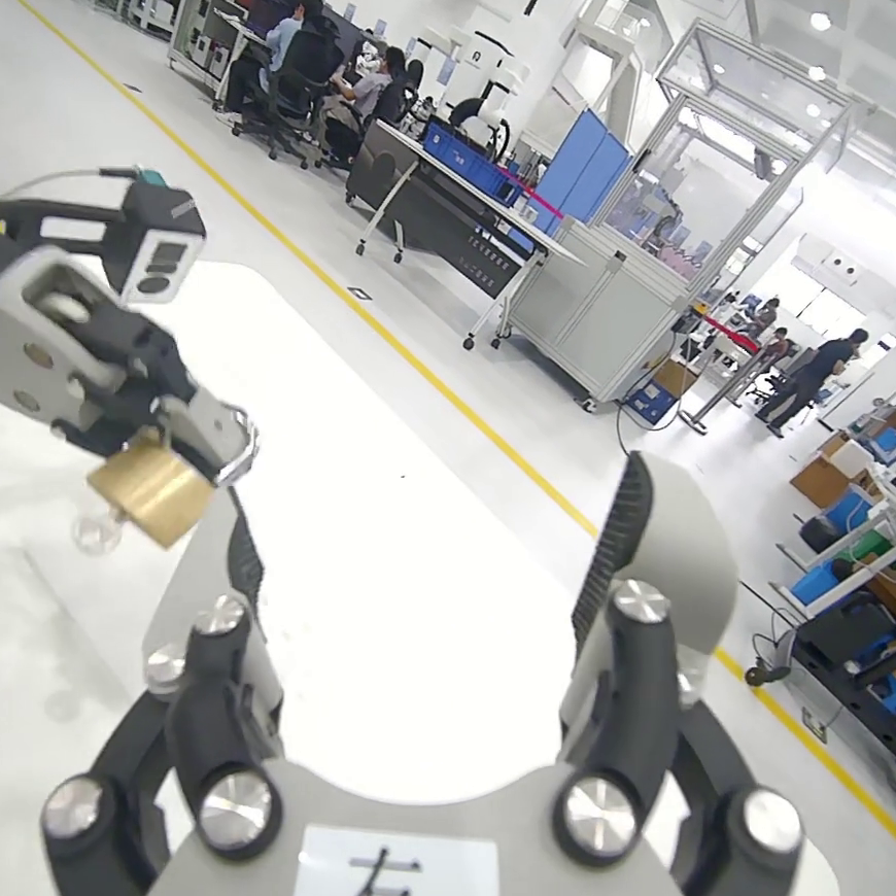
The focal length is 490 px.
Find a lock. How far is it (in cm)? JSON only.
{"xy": [152, 494], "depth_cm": 21.8}
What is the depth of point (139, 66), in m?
4.188
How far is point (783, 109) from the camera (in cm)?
250.3
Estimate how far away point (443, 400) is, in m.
2.378
